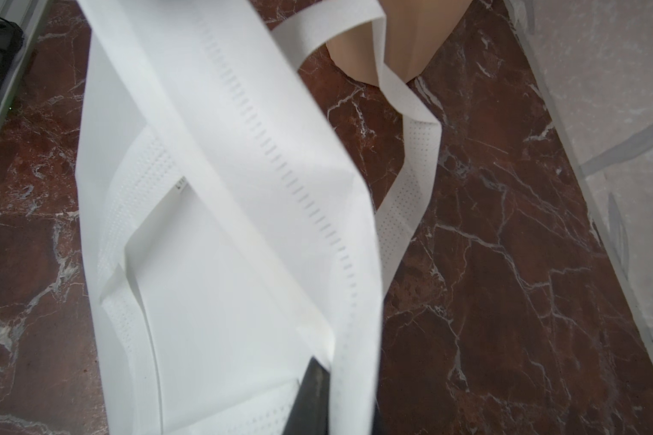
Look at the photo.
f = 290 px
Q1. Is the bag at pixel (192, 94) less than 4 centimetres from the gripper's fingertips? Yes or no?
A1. no

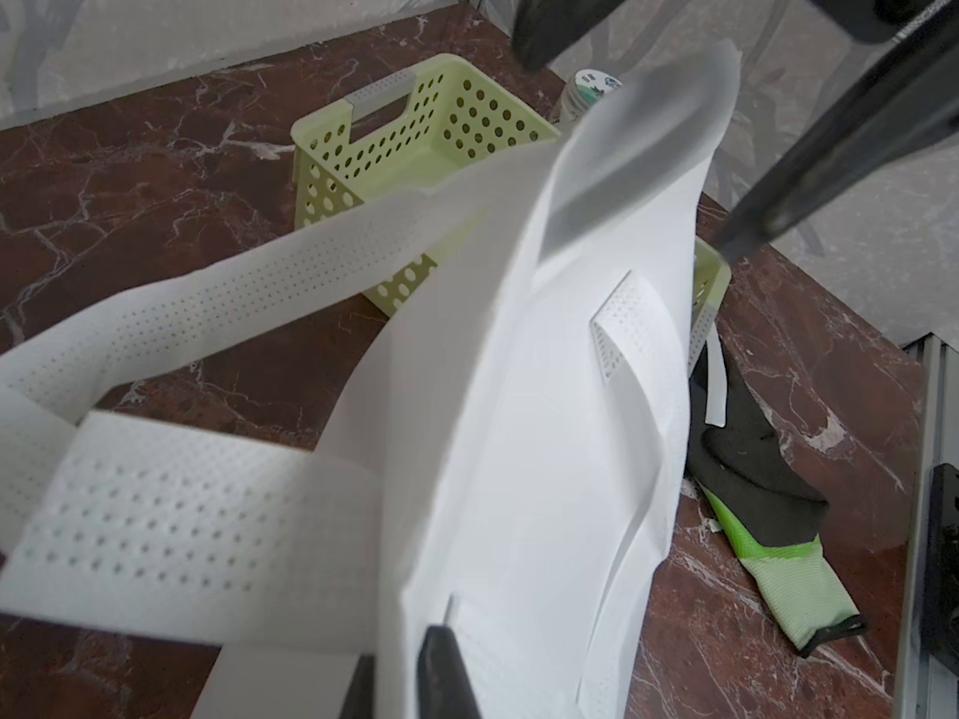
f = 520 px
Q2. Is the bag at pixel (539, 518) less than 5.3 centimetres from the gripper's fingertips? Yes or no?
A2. no

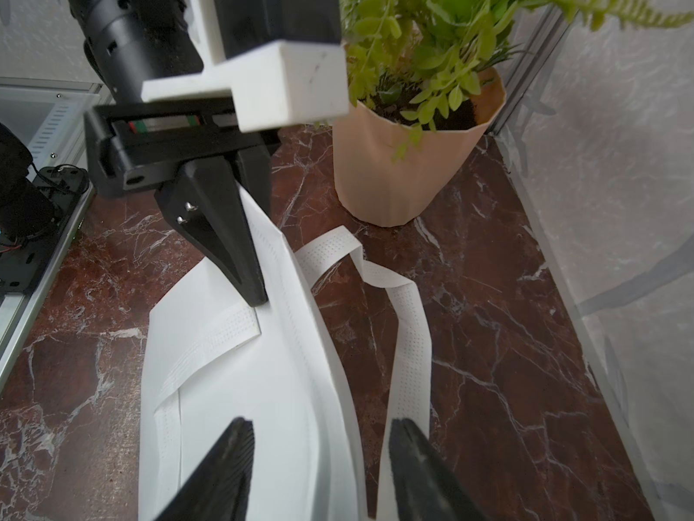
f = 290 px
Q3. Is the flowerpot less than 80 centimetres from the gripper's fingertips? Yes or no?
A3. yes

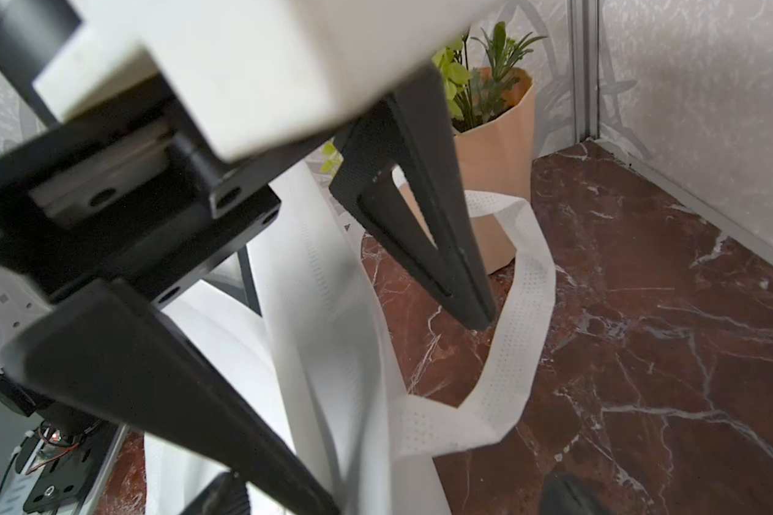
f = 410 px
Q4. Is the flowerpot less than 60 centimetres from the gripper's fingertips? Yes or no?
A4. yes

